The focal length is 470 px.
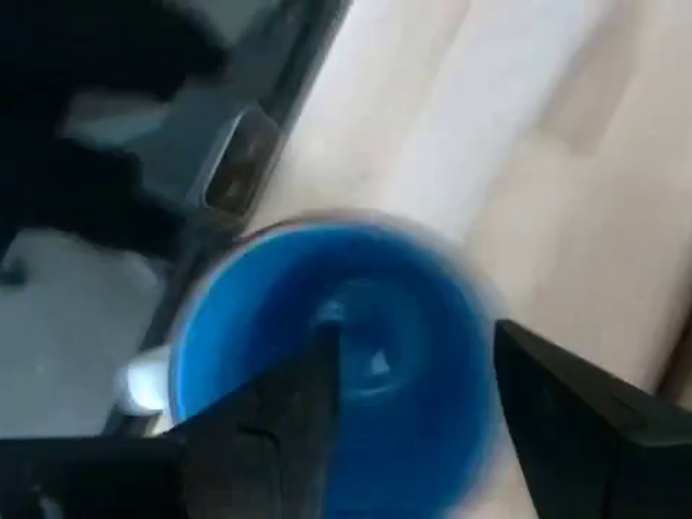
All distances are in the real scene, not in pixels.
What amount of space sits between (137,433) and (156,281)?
0.228ft

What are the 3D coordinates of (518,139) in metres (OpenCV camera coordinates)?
(0.078, -0.055, 0.208)

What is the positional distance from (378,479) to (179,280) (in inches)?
5.15

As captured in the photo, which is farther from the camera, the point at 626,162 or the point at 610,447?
the point at 626,162

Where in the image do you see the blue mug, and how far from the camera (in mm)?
(392,411), 193 mm

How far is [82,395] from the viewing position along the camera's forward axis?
8.75 inches

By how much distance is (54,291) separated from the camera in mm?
226

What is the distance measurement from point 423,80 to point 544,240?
9.1cm

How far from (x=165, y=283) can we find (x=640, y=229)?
0.712 feet

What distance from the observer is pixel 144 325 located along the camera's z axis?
0.22 metres

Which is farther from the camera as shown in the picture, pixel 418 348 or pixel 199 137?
pixel 418 348

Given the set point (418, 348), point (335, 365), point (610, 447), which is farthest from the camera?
point (418, 348)

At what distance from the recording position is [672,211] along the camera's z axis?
0.661 feet

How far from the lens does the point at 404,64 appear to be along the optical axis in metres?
0.21

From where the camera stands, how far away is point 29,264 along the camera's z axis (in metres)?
0.23

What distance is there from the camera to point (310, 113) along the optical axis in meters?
0.22

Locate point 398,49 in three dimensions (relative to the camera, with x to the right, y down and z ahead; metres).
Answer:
(0.024, -0.096, 0.213)

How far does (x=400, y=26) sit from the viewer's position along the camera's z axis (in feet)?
0.70
